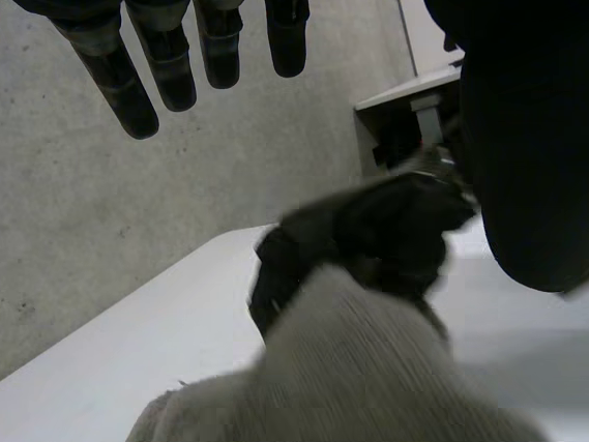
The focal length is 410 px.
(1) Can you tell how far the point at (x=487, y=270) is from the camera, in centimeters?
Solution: 41.2 cm
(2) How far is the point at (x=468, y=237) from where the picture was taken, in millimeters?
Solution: 495 mm
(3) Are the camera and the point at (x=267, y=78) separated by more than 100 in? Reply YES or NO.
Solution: NO
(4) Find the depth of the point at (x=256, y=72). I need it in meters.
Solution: 1.179 m
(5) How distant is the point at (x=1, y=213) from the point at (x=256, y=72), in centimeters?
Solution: 78.1 cm
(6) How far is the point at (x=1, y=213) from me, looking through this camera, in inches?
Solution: 23.8 in
